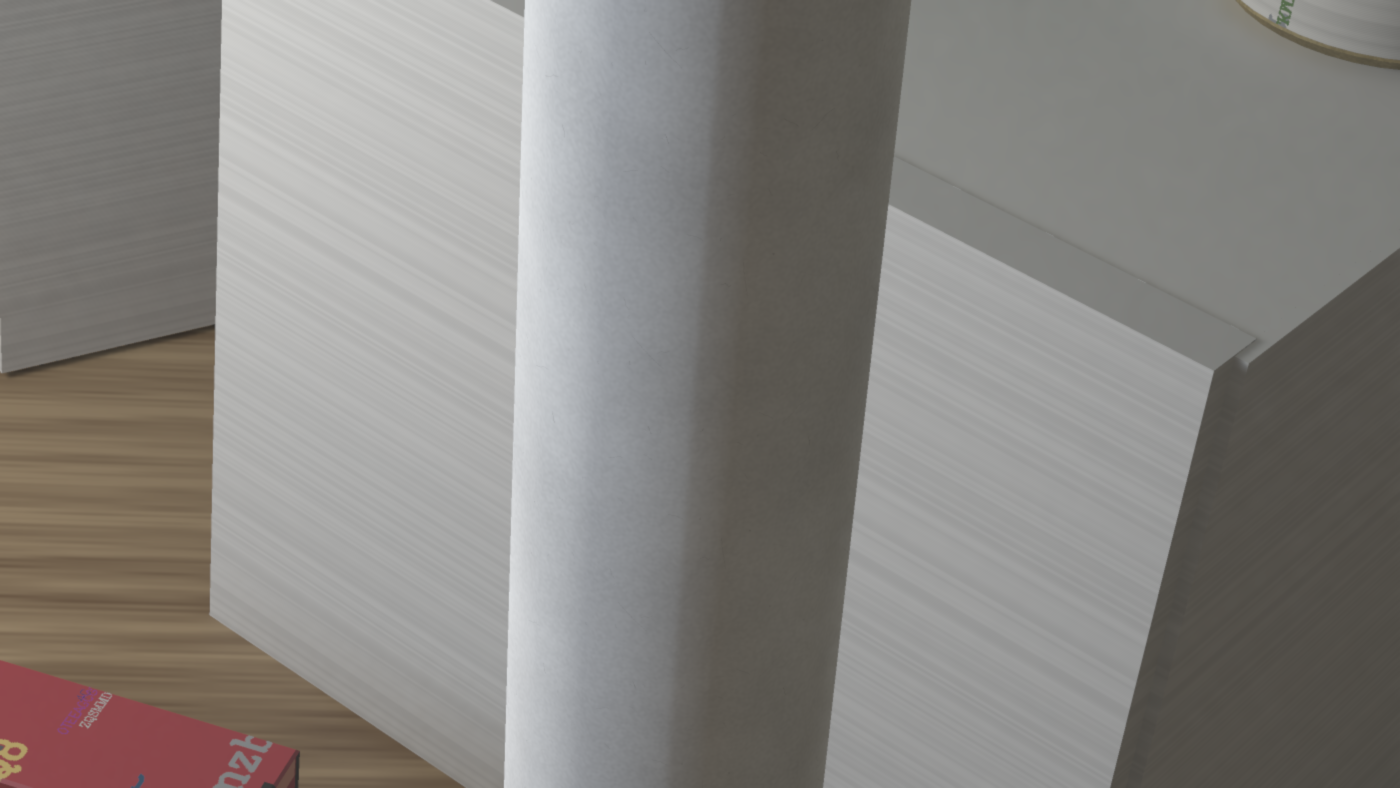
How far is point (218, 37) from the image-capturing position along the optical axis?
1.006 meters

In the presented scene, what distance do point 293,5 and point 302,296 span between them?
8.8 cm

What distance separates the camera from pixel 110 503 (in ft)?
3.254

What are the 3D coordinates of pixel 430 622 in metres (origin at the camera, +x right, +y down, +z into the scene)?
(-0.076, 0.064, 0.883)

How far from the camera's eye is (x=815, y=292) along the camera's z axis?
459 millimetres

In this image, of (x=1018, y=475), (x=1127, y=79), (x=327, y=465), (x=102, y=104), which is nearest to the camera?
(x=1018, y=475)

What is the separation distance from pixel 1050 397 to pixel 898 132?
0.078 m

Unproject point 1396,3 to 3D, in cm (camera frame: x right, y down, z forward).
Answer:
(17.1, -9.6, 77.0)

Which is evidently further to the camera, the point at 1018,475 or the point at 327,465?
the point at 327,465

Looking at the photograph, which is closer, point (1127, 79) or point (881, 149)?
point (881, 149)

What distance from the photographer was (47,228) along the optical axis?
1013 mm

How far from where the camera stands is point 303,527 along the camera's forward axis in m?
0.903

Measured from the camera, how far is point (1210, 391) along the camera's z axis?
26.42 inches

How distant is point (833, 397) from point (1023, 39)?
32.1 centimetres

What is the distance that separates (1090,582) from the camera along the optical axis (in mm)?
715

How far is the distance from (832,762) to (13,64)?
1.180 ft

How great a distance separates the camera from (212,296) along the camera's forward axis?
41.90 inches

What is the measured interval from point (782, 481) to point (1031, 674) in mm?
274

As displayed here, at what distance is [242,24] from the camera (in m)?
0.828

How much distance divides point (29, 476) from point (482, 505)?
217 millimetres

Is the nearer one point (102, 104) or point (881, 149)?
point (881, 149)

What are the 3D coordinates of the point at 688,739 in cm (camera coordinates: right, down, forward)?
(-0.2, 5.6, 50.5)

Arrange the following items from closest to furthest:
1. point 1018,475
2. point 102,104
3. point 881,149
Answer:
point 881,149 → point 1018,475 → point 102,104
